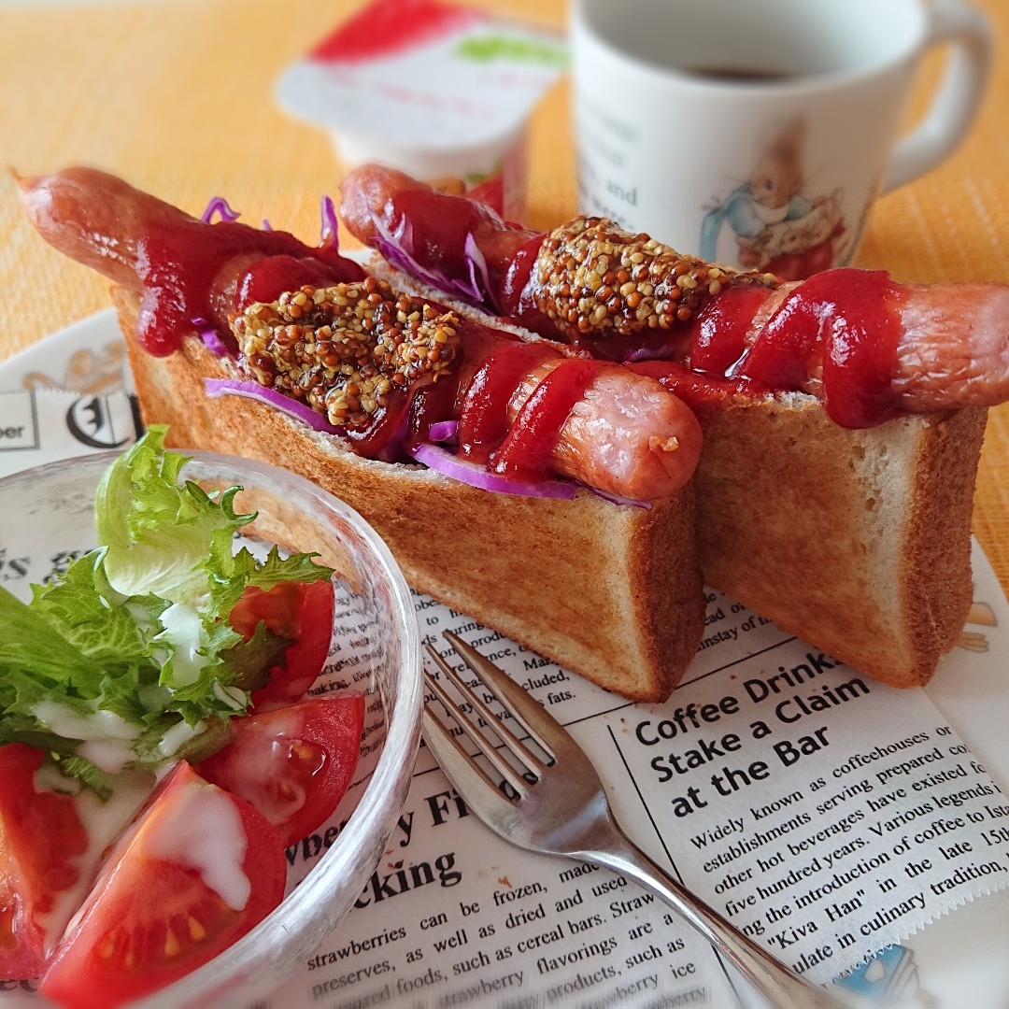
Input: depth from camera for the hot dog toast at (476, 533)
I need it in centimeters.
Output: Somewhere near 26.2 cm.
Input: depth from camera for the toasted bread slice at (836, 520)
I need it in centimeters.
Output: Somewhere near 25.3 cm.
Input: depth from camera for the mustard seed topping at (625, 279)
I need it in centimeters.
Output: Somewhere near 25.7 cm.
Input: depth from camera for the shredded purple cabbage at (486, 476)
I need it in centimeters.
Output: Somewhere near 24.5 cm.
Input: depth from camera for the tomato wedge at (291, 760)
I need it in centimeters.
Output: Somewhere near 23.3 cm.
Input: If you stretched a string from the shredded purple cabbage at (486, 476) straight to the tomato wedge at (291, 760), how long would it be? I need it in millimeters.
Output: Straight line: 56 mm.
